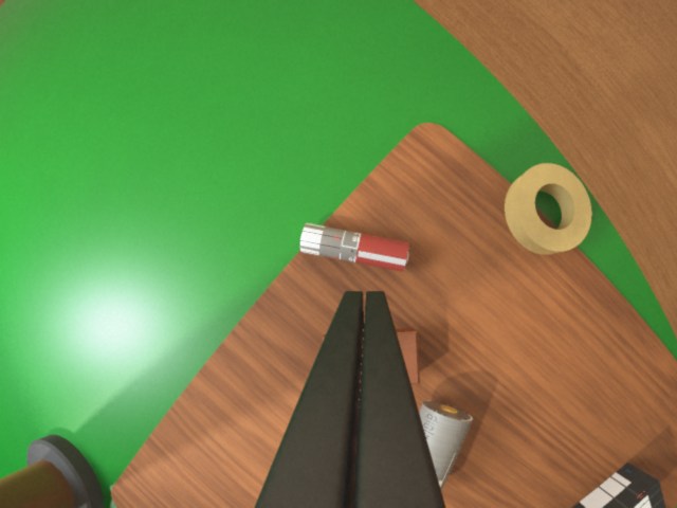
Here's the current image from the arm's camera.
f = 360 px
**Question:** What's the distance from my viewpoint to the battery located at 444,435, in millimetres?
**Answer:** approximately 182 millimetres

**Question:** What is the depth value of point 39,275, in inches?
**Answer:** approximately 10.0 inches

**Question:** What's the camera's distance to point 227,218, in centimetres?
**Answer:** approximately 24.4 centimetres

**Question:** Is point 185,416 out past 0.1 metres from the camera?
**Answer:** yes

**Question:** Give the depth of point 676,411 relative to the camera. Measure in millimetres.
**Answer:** approximately 192 millimetres

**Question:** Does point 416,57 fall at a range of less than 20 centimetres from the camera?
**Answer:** no

